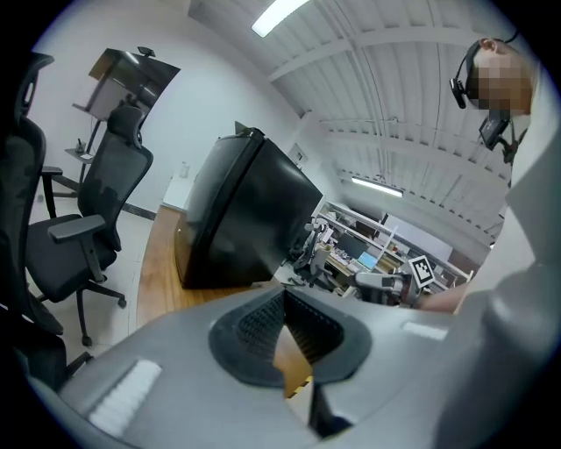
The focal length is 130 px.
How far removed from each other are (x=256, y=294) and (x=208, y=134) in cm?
199.4

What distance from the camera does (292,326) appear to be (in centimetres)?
9.5

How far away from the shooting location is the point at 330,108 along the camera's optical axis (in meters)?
1.730

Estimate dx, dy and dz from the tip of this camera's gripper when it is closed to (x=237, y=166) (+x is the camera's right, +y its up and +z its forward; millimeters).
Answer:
(-110, 180, 166)

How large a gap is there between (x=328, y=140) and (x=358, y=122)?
789 millimetres

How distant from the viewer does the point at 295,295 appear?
0.301 ft

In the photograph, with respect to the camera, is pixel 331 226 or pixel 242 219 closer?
pixel 242 219

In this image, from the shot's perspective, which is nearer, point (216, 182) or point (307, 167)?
point (216, 182)

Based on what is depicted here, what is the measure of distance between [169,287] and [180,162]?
1722 millimetres

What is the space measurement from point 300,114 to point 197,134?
5.998 feet

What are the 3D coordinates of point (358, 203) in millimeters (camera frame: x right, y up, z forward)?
(2495, 637, 3957)

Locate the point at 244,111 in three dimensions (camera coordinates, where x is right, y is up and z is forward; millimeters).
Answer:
(-524, 1550, 1498)

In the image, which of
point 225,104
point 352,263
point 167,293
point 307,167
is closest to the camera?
point 167,293

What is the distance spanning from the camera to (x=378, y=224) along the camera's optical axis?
2.765 meters

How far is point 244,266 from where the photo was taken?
1.428ft

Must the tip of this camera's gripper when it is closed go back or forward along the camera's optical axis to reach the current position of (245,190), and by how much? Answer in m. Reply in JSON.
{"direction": "forward", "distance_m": 0.202}

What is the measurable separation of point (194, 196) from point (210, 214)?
0.208 metres

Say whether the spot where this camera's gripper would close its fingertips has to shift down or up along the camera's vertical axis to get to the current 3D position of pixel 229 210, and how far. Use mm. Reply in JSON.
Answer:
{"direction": "up", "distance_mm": 84}

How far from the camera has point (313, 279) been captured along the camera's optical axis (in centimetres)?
159.4

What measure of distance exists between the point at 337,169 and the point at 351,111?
1944mm

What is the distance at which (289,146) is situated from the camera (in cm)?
206.9

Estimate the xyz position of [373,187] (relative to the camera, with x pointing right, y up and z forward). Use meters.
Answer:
(1.924, 0.745, 2.424)

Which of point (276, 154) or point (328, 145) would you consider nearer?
point (276, 154)

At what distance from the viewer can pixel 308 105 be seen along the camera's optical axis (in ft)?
6.236

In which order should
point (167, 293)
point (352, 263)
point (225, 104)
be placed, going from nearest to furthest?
point (167, 293), point (225, 104), point (352, 263)

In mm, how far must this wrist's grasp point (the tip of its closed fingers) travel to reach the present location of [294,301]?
18

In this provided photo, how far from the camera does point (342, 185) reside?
3.916m
